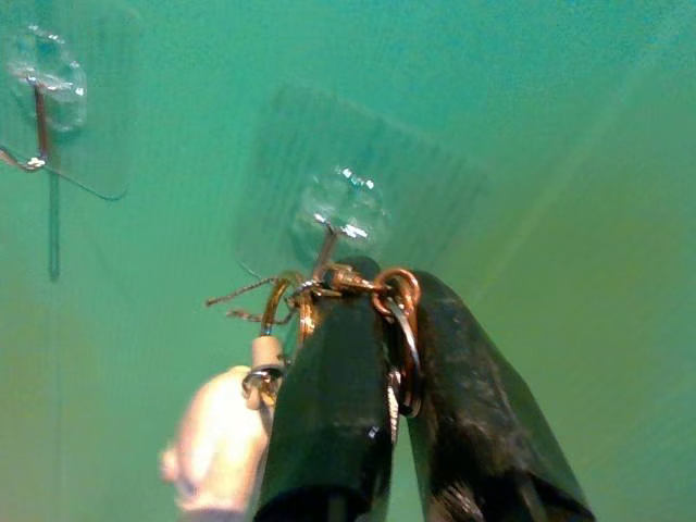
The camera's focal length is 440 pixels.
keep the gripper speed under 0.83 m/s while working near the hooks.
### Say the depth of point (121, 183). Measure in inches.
Approx. 6.1 inches

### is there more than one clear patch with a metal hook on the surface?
yes, there are two

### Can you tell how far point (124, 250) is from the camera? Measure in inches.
Approx. 6.7 inches

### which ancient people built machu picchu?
the inca

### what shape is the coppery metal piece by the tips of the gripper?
a round ring

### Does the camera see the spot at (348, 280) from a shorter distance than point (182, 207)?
Yep

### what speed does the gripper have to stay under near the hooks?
it has to stay under 0.83 m/s.

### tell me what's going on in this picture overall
a dark two-fingered gripper is up against some metal rings and clasps near a hook on a green surface. a pale, rounded charm-like thing hangs to the left of the fingers. another clear patch with a hook is in the upper left.

